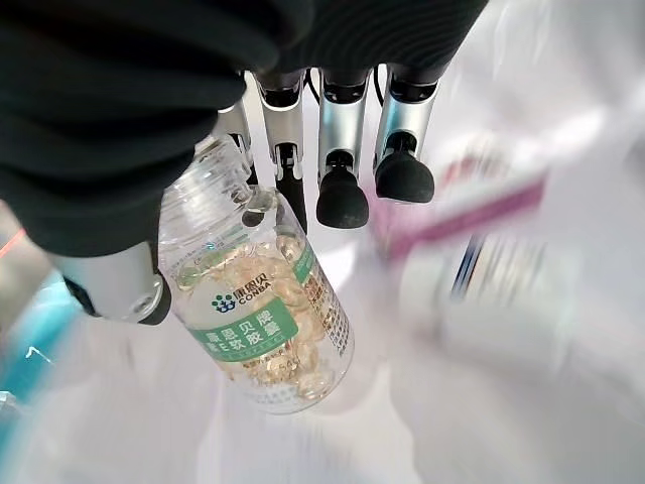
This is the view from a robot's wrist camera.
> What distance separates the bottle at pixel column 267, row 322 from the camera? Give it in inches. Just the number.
3.4
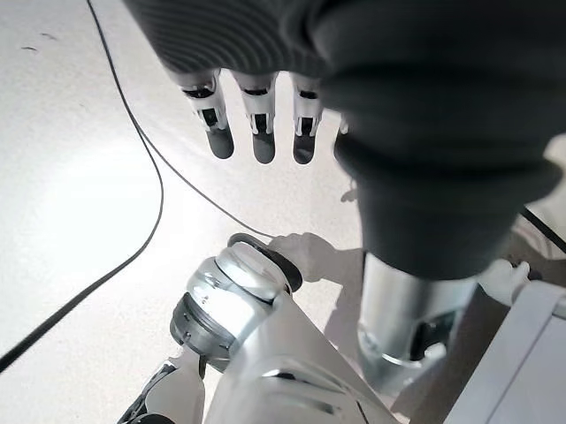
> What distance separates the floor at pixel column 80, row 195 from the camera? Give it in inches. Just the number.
22.8
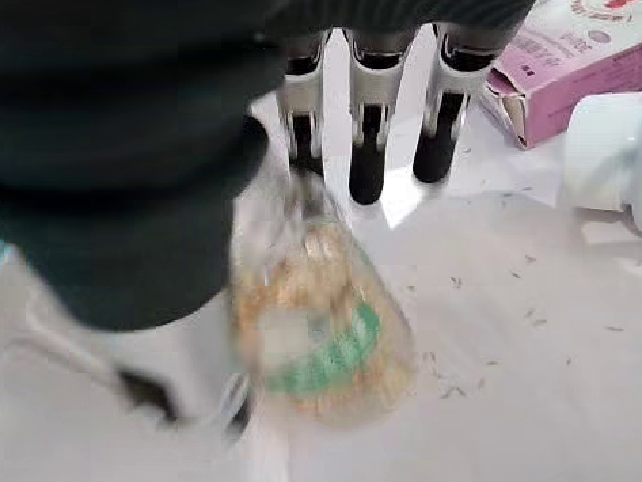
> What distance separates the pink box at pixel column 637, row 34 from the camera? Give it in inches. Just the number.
6.1
